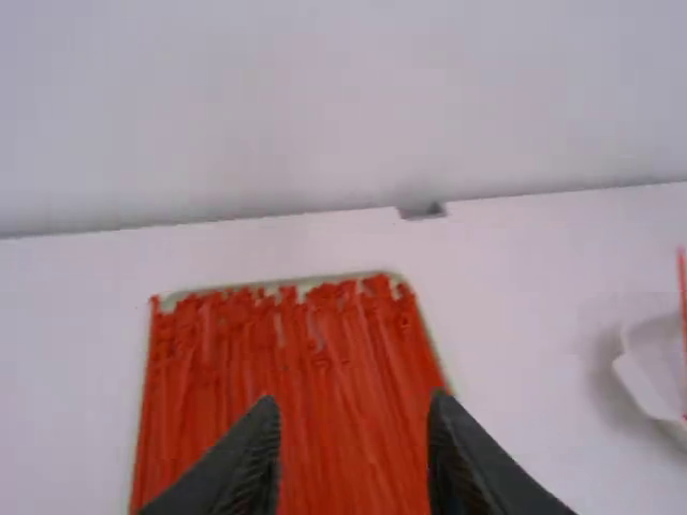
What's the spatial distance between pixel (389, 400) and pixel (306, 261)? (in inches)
7.5 inches
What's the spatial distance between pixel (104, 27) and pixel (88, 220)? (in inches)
8.8 inches
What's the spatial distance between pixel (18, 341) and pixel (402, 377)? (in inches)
13.6 inches
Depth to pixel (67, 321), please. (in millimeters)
393 millimeters
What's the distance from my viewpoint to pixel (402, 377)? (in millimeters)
377 millimeters
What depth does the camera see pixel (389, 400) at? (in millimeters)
361 millimeters
